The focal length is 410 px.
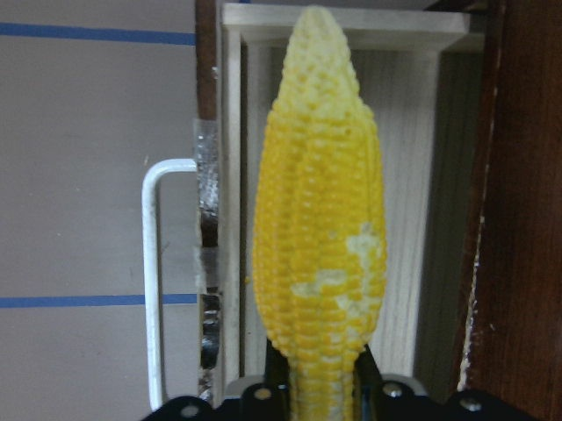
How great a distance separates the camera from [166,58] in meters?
0.353

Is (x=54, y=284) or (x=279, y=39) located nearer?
(x=279, y=39)

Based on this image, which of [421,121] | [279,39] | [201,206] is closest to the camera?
[201,206]

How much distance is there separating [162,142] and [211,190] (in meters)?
0.196

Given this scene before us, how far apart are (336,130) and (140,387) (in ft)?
1.239

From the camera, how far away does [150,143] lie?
363 millimetres

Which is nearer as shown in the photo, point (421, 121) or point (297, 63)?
point (297, 63)

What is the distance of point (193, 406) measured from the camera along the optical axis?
0.106 m

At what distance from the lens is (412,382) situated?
0.114 meters

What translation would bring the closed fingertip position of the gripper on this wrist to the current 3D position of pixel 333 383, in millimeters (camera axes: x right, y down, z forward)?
(3, -5, -37)

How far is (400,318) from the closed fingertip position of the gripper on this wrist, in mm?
151

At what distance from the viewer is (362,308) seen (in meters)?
0.126

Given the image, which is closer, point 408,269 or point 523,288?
point 523,288

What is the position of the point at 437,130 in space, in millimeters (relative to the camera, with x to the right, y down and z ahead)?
(102, -54, 269)

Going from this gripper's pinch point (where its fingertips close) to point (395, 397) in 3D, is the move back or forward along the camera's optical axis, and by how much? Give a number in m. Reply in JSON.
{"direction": "back", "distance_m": 0.051}

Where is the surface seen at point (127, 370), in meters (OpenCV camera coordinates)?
(-0.152, 0.155, 0.398)

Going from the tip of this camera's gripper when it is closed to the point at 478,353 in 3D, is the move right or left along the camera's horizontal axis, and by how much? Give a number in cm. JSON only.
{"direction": "right", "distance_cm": 8.5}

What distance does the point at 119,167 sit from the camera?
1.190 ft

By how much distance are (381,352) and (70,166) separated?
0.300 metres

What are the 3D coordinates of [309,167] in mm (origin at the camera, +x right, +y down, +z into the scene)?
(8, -13, 123)

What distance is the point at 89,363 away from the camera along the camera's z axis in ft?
1.283

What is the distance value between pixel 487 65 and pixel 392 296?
0.165 metres

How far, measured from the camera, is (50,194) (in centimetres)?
35.8

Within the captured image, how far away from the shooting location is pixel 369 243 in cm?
12.7

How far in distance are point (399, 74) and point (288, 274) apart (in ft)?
0.610

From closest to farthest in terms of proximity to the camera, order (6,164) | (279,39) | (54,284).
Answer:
(279,39) < (6,164) < (54,284)

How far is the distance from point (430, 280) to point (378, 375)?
0.186m
